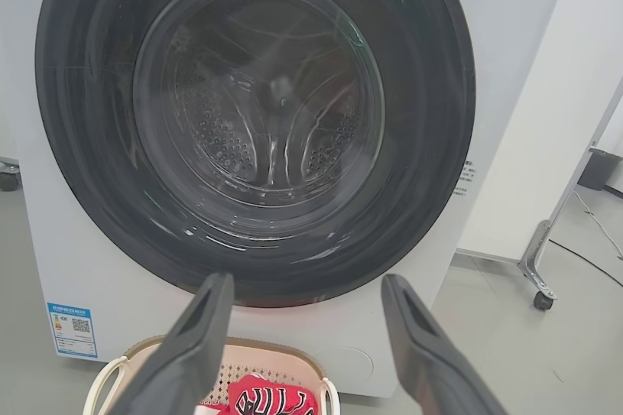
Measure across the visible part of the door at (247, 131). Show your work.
Physical span ≈ 43.8 cm
Edges: (46, 131), (471, 131)
Span in pixels = 471 − 46 = 425 px
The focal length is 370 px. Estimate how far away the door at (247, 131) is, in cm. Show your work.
Distance = focal length × physical span / span in pixels = 370 × 43.8 / 425 = 38.1 cm
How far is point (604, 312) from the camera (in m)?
1.014
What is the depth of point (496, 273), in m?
1.087
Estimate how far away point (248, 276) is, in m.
0.469
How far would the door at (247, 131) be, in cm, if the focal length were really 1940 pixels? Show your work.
Distance = focal length × physical span / span in pixels = 1940 × 43.8 / 425 = 199.9 cm
